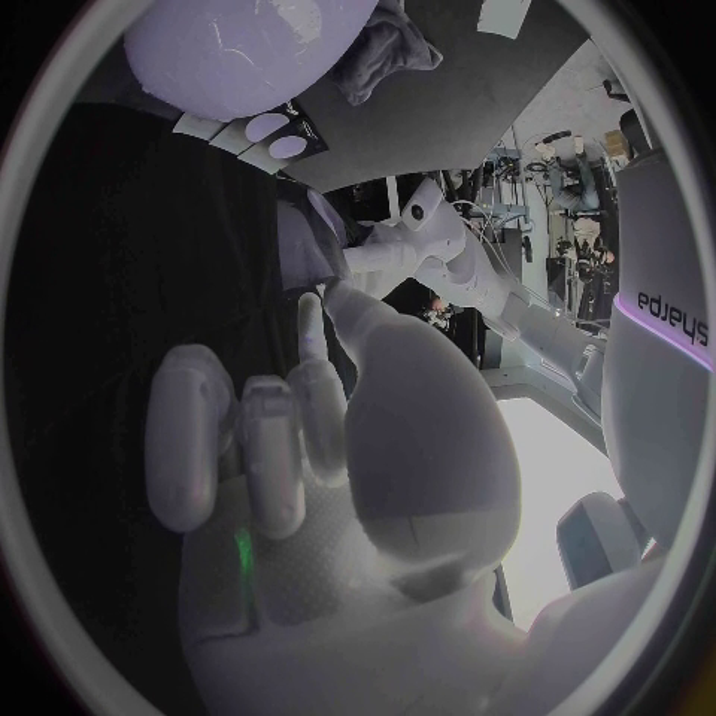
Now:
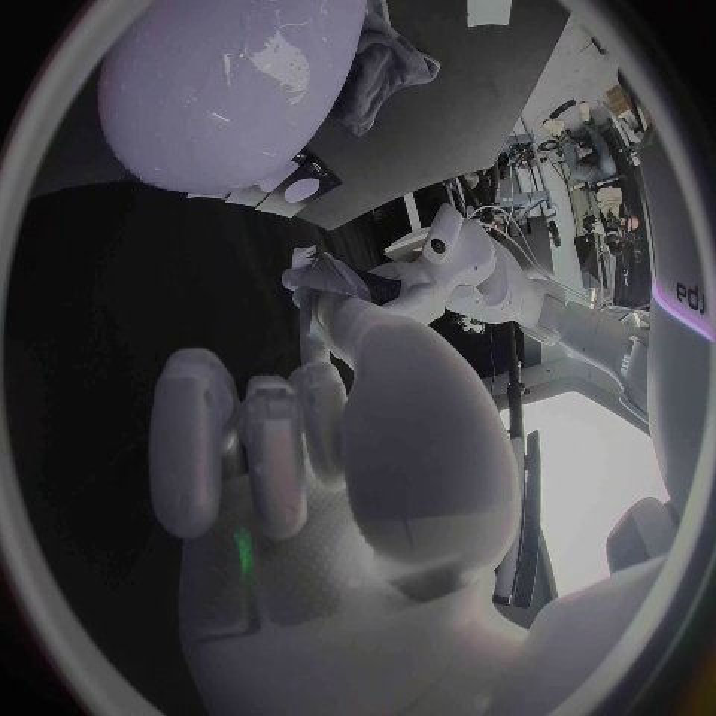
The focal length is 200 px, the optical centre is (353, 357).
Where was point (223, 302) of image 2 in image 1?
[191, 251]
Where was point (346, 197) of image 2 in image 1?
[330, 165]
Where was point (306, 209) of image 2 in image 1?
[289, 168]
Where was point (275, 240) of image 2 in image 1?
[251, 198]
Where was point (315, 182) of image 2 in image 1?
[302, 142]
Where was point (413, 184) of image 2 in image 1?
[398, 167]
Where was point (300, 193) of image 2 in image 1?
[285, 150]
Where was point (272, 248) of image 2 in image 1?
[247, 205]
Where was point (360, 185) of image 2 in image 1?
[345, 156]
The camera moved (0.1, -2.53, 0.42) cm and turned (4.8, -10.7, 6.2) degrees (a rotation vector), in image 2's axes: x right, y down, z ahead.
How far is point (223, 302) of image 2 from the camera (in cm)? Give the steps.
In image 1: (191, 251)
Lens distortion: too large to triangulate
Depth: about 60.0 cm
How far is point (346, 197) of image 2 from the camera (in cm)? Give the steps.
In image 1: (330, 165)
Lens distortion: too large to triangulate
Depth: about 51.6 cm
